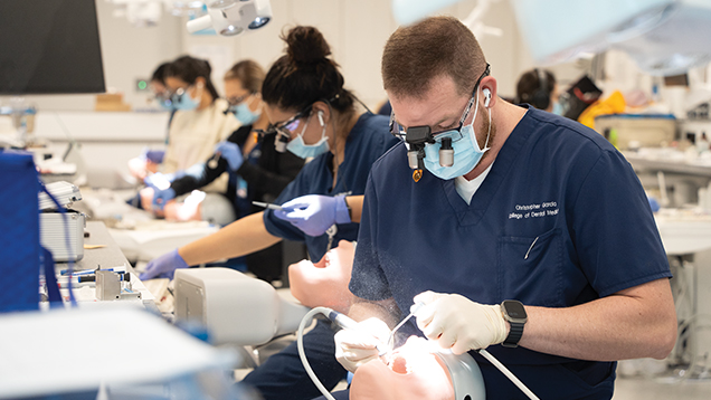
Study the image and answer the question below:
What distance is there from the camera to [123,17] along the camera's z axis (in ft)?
23.8

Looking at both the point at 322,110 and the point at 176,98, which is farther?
the point at 176,98

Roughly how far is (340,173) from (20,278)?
1.45m

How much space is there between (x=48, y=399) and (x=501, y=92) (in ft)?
26.2

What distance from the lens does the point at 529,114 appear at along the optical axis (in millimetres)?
1401

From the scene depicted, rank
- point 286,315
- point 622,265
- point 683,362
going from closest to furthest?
1. point 622,265
2. point 286,315
3. point 683,362

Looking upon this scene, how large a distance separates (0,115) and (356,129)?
167 inches

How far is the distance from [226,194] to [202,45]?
3804 millimetres

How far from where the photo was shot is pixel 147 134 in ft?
21.9

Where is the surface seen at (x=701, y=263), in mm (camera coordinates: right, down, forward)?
(1649, 301, 3045)

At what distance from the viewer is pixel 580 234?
4.03ft

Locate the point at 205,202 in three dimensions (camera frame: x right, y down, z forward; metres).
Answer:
(-0.83, 0.02, 3.54)

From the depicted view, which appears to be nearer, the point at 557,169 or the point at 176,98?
the point at 557,169

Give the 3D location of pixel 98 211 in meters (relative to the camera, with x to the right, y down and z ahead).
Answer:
(-1.43, 0.07, 3.55)

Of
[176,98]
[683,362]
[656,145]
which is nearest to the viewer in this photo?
[683,362]

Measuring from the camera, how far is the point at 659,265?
3.85ft

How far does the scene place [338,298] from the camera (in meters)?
1.69

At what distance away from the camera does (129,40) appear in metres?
7.27

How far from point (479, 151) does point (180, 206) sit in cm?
253

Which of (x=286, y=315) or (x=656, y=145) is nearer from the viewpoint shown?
(x=286, y=315)

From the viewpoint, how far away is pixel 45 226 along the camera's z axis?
136cm

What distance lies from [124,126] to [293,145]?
4.99 metres

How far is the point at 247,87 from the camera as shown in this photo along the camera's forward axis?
3781 millimetres
